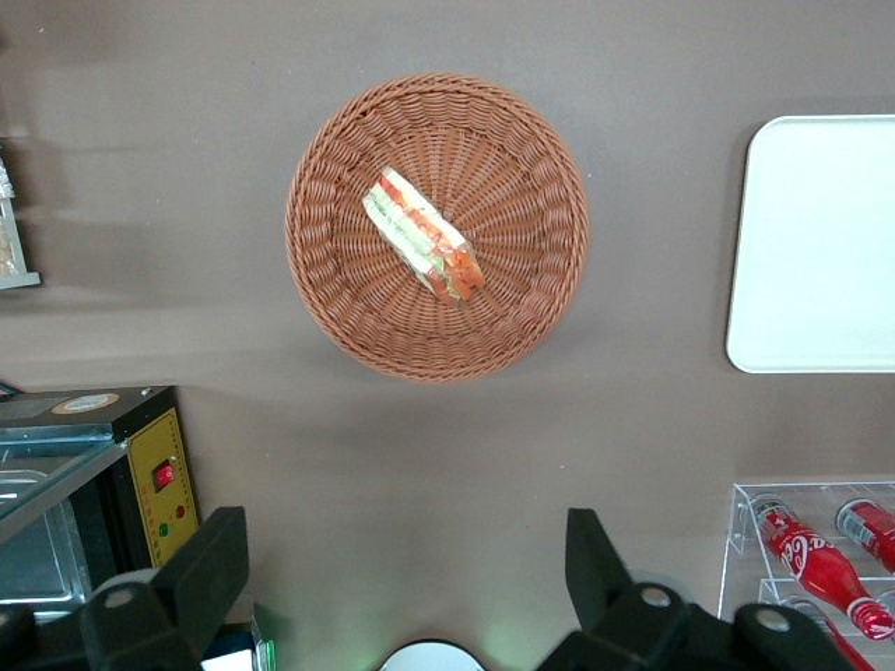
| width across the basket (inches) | 11.5 |
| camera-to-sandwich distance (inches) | 18.4 |
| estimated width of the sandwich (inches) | 1.9 |
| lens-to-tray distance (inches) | 22.3 |
